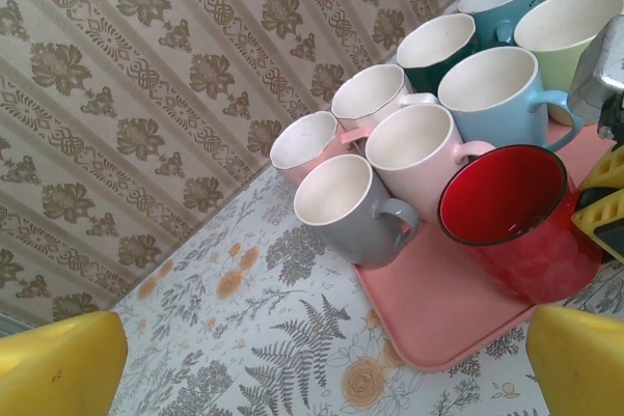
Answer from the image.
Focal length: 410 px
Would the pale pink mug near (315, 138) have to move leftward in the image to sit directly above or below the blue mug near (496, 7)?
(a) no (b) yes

a

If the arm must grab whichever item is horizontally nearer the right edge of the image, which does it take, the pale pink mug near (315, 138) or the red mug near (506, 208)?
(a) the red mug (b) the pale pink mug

a

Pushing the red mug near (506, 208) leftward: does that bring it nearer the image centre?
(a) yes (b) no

a

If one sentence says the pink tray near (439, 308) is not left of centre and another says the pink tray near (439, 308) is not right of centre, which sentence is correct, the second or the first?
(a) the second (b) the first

b

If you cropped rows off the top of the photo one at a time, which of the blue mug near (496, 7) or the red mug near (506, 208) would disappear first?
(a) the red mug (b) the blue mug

b

